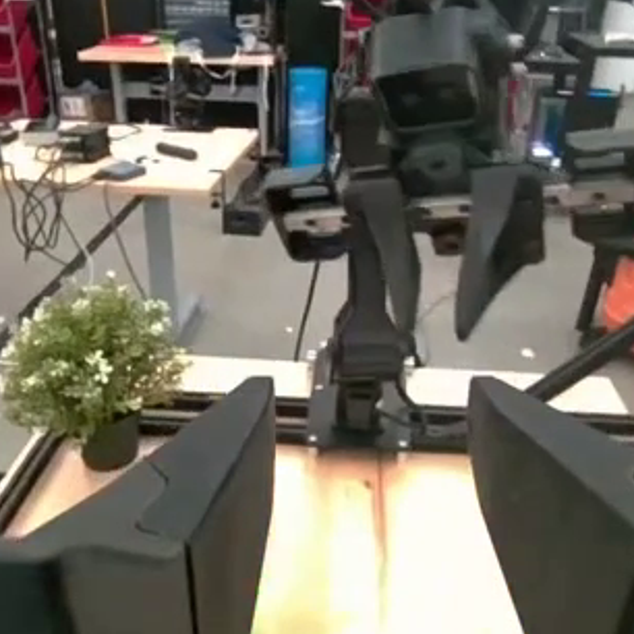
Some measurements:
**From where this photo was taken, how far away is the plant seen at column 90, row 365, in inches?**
about 26.5 inches

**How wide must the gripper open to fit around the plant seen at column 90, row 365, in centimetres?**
about 16.1 centimetres

